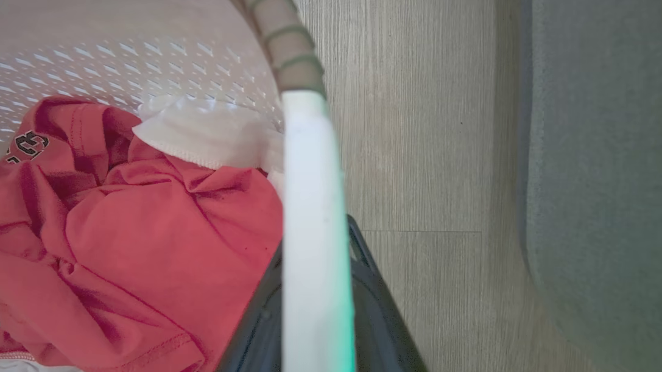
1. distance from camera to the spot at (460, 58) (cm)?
The camera is 33.0 centimeters from the spot at (460, 58).
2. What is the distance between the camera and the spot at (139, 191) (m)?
It's about 0.178 meters away.
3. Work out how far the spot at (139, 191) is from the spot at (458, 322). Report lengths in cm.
Somewhere around 33.8 centimeters.
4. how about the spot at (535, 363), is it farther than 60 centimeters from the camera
no
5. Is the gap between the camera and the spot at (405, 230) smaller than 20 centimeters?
no
